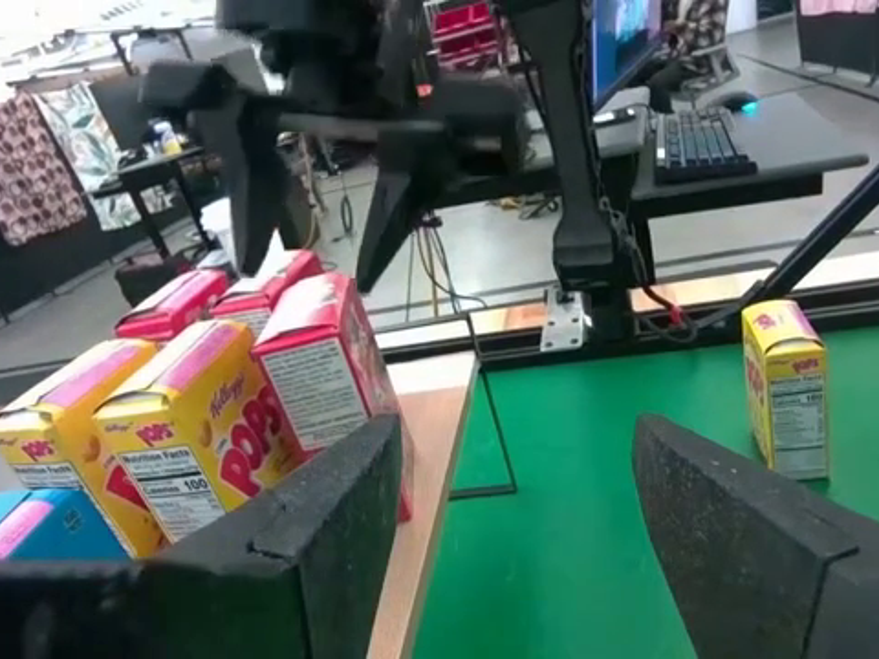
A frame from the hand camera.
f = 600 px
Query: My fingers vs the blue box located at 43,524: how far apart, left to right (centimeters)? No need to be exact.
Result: That's 14 centimeters to the left.
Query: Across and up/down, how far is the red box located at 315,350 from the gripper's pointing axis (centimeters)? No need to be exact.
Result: The alignment correction needed for the red box located at 315,350 in gripper coordinates is 8 centimeters to the left and 4 centimeters down.
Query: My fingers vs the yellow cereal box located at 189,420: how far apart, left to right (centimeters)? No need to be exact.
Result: That's 13 centimeters to the left.
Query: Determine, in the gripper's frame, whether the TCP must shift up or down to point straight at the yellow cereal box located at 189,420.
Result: In gripper coordinates, the vertical direction toward the yellow cereal box located at 189,420 is down.
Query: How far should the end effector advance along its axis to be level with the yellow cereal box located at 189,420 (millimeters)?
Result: The yellow cereal box located at 189,420 is 122 millimeters ahead.
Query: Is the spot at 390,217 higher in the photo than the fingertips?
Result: Yes.
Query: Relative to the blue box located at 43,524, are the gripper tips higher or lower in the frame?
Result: The gripper tips are higher in the frame.
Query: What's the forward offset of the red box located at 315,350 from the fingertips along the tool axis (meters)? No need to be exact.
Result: 0.15 meters along the approach axis.
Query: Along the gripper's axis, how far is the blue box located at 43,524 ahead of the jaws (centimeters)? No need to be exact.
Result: Still 6 centimeters.
